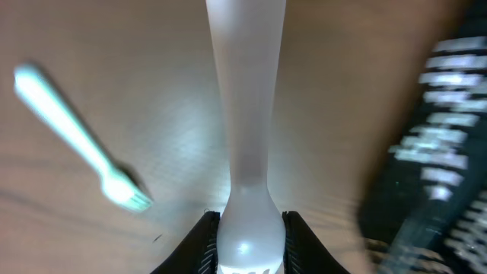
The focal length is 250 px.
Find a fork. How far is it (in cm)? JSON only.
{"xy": [36, 91], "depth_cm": 20.8}
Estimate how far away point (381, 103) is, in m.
0.222
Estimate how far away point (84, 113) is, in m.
0.220
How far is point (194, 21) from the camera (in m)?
0.194
